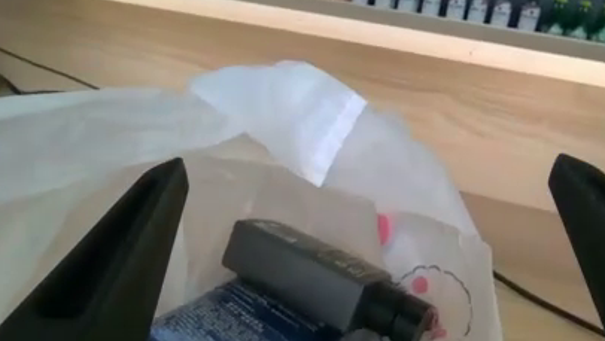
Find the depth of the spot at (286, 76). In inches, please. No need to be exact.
9 in.
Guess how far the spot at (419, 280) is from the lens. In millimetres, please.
320 mm.
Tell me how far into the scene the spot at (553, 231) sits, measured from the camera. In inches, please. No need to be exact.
18 in.
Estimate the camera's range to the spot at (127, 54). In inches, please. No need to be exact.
23 in.
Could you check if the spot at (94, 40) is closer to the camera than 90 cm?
Yep.
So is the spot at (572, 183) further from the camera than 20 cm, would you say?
Nope.
